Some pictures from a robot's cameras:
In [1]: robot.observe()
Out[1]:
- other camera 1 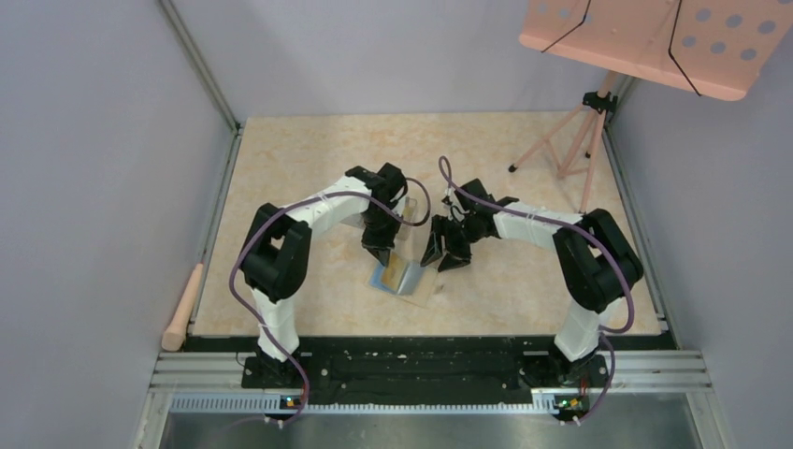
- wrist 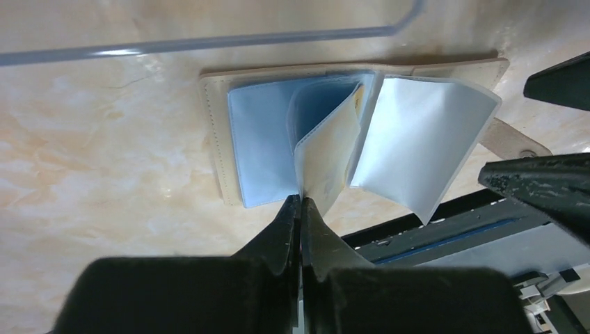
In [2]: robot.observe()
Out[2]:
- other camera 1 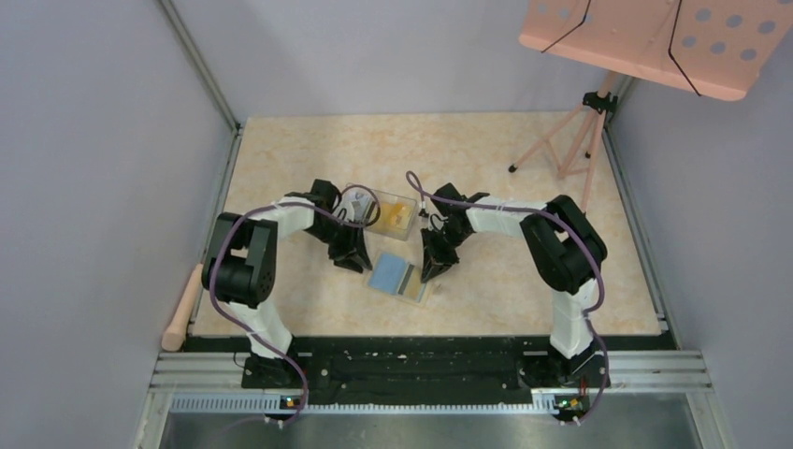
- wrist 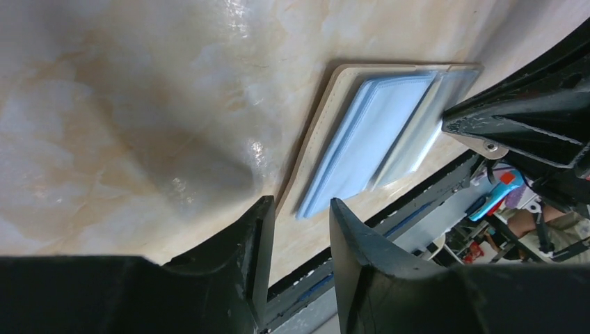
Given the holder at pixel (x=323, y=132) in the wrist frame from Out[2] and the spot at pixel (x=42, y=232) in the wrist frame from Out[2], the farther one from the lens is the holder at pixel (x=323, y=132) in the wrist frame from Out[2].
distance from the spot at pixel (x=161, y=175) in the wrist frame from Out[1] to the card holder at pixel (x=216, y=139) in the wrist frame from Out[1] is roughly 4.4 centimeters
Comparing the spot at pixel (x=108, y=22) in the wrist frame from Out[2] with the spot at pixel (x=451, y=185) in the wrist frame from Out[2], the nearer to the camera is the spot at pixel (x=108, y=22) in the wrist frame from Out[2].
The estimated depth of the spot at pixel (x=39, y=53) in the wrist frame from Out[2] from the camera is 6.4 centimeters.
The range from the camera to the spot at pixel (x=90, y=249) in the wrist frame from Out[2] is 11.2 centimeters.
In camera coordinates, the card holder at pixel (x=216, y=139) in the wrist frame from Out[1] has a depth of 16.4 centimeters.
